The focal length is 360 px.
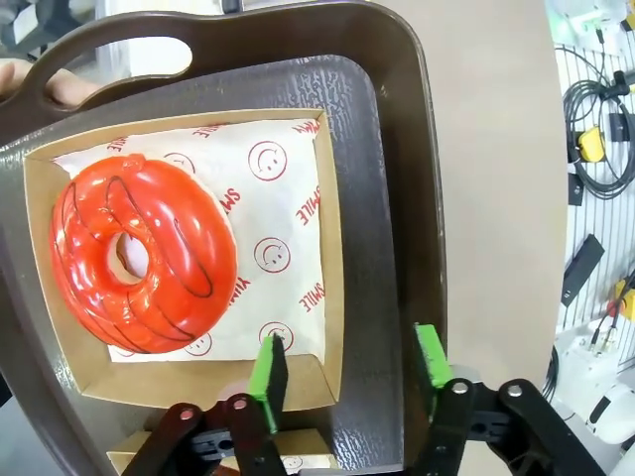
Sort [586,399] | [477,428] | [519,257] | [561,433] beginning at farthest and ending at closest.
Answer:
[586,399], [519,257], [477,428], [561,433]

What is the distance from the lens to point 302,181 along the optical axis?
15.3cm

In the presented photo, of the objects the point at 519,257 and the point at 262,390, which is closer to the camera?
the point at 262,390

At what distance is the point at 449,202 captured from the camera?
16.12 inches

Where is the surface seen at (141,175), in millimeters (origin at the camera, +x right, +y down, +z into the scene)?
(-69, -27, 129)

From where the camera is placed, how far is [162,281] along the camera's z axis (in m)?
0.13

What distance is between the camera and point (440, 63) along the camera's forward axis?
36.8 centimetres

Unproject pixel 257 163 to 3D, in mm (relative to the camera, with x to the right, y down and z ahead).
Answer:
(-25, -34, 151)

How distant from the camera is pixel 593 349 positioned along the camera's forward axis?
58.5 cm

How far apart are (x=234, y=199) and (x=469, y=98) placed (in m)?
0.35

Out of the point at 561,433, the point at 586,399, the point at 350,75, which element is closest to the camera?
the point at 561,433

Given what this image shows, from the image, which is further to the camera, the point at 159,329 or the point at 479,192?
the point at 479,192

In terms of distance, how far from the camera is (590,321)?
628 millimetres

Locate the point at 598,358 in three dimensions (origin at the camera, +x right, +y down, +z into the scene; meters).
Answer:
(0.598, 0.246, 0.564)

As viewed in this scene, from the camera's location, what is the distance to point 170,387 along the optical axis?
0.563 feet

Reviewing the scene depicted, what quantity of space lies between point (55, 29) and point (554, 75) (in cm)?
129.5

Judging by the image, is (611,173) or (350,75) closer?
(350,75)

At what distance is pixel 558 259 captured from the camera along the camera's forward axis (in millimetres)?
438

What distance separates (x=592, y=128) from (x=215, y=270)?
0.70 m

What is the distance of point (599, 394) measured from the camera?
496mm

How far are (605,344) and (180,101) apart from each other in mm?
879

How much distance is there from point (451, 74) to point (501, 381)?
0.45 metres

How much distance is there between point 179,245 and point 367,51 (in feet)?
0.39
